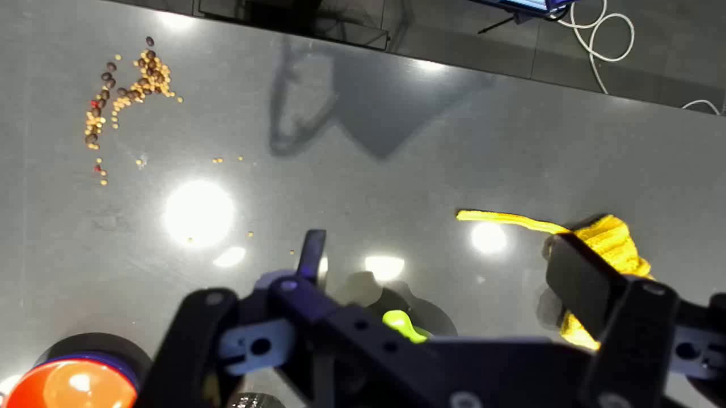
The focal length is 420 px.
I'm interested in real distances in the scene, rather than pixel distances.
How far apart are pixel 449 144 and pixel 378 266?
193 millimetres

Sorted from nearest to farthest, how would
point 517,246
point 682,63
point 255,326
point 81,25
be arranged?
point 255,326
point 81,25
point 517,246
point 682,63

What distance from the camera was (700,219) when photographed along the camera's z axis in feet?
2.238

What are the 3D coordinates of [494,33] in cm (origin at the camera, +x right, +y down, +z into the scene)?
(46.5, -60.9, 148.1)

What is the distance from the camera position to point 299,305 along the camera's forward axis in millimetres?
106

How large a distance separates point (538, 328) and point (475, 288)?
0.131 metres

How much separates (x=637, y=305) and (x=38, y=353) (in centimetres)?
61.7

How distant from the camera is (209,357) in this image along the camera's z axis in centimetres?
8.8

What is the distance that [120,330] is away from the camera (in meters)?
0.507

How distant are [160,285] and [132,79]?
0.800ft

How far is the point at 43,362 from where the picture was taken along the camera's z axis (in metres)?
0.492

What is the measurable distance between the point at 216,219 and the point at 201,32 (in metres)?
0.218

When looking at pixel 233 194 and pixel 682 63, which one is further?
pixel 682 63

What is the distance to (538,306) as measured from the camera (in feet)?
2.090

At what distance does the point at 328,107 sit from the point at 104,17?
261mm

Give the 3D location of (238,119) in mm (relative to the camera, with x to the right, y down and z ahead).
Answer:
(-151, -102, 499)

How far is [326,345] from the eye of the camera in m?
0.093

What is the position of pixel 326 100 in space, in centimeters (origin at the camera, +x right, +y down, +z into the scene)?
(-4.6, -13.0, 51.9)

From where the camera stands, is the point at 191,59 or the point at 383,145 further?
the point at 383,145

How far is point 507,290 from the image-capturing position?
623mm

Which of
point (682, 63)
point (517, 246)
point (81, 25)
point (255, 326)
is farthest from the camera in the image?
point (682, 63)

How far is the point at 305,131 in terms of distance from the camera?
1.701 feet

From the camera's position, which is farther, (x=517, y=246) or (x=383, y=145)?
(x=517, y=246)
